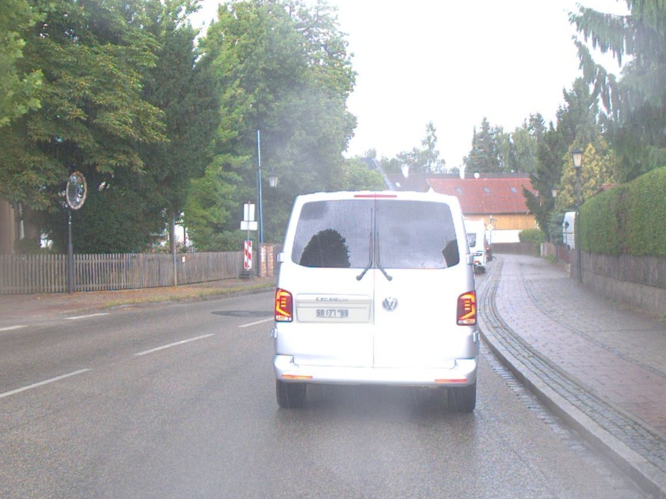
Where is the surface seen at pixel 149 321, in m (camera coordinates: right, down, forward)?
(-3.52, 1.31, 17.74)

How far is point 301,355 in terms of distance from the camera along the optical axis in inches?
314

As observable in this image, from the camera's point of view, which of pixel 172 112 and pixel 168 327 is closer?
pixel 168 327

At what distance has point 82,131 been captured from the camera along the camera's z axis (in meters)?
22.6

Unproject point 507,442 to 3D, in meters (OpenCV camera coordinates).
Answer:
(1.39, 1.47, 7.51)

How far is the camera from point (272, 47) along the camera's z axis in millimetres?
47148

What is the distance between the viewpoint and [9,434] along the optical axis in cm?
744

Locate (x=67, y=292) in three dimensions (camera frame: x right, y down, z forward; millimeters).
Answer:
(-7211, 1119, 25081)

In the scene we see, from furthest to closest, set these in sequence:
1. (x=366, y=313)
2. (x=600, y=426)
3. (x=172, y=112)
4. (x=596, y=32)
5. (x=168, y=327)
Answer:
(x=172, y=112)
(x=596, y=32)
(x=168, y=327)
(x=366, y=313)
(x=600, y=426)

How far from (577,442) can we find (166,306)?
15759 mm

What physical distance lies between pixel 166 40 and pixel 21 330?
39.7 feet

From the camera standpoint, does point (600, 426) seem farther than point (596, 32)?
No

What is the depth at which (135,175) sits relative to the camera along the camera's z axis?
87.0 ft

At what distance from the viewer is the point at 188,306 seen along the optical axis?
2206cm

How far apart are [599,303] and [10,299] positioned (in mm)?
13987

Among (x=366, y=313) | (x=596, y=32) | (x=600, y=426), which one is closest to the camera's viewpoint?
(x=600, y=426)

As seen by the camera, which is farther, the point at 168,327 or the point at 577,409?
the point at 168,327

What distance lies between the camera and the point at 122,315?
1885 cm

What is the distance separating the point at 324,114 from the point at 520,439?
135 feet

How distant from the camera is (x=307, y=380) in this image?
26.0ft

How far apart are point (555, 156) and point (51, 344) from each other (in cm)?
5120

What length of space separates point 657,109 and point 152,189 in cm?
1380

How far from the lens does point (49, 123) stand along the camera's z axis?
22389 millimetres
